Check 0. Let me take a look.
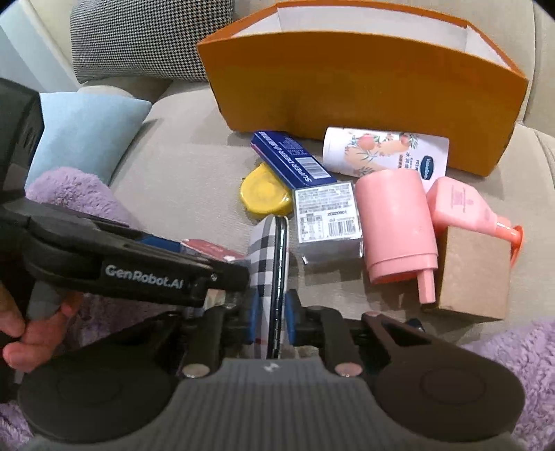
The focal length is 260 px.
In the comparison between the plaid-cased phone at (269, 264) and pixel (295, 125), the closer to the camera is the plaid-cased phone at (269, 264).
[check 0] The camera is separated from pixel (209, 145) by 25.8 cm.
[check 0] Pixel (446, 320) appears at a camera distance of 14.0 cm.
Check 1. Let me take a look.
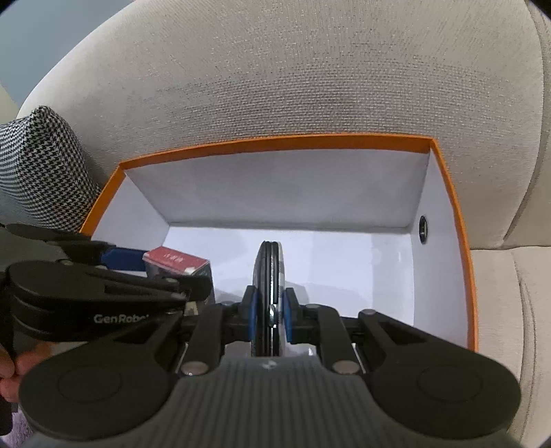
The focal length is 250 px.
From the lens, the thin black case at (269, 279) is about 12.7 cm away.
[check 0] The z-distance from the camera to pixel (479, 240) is 12.2 cm.
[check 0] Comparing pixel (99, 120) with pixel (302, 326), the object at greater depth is pixel (99, 120).
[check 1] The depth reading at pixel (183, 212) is 27.1 cm.
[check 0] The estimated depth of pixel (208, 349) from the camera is 6.5 cm.
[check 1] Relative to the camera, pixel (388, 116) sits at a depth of 15.2 cm.
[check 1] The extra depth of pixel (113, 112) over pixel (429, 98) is 9.0 cm.
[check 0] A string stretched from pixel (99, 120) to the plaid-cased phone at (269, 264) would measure 33.2 cm.
